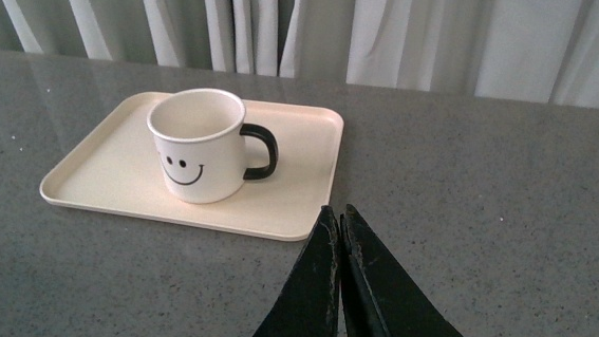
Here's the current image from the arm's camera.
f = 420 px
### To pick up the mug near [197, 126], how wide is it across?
10.1 cm

